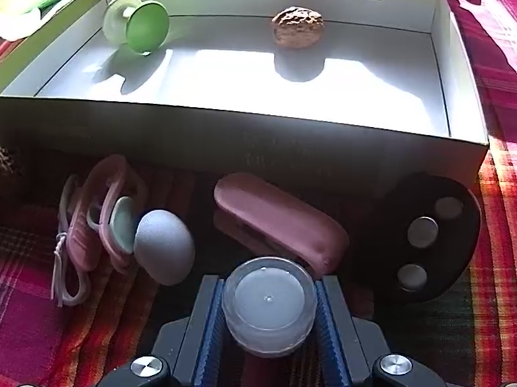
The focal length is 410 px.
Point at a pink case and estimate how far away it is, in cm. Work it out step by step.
Location: (282, 229)
Edges: (214, 191), (340, 261)
Span in the image = √((340 − 214)² + (261 − 191)²) = 144 px
Physical span ≈ 4.7 cm
Distance = focal length × physical span ÷ span in the image = 410 × 4.7 ÷ 144 = 13.4 cm
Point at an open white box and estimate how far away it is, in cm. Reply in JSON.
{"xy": [461, 60], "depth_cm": 16.7}
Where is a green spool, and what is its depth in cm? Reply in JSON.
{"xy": [140, 24], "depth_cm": 22.4}
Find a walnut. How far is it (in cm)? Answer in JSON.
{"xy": [298, 27], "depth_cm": 21.3}
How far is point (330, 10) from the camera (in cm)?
24.4
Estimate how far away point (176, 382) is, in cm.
7.3
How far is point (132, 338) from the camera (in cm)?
12.7
